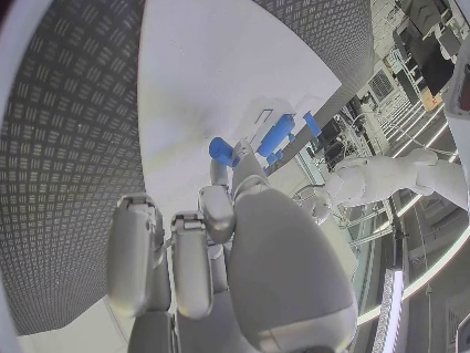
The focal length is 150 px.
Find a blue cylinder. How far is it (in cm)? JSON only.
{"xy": [284, 126], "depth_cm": 17.9}
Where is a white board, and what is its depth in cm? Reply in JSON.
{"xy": [212, 60], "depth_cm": 7.8}
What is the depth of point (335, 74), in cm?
21.4
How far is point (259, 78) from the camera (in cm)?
11.8
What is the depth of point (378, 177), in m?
0.324
